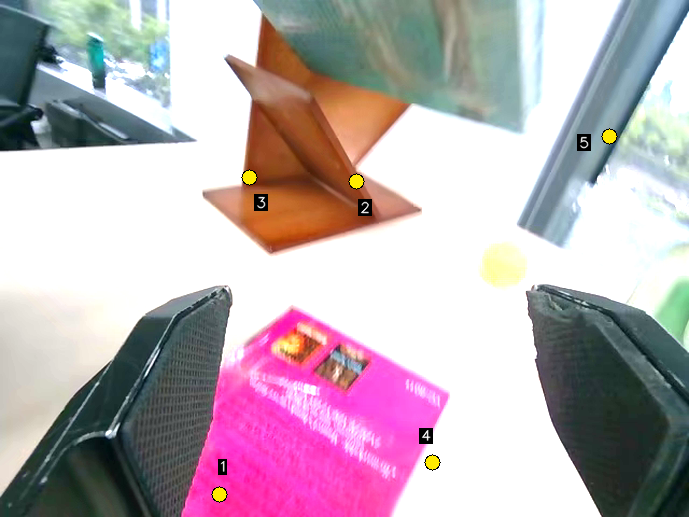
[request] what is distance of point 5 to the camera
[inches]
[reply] 31.2 inches.
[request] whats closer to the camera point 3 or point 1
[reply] Point 1.
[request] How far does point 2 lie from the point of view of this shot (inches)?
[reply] 20.2 inches.
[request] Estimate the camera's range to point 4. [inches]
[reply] 11.2 inches.
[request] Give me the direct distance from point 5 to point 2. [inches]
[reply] 22.9 inches.
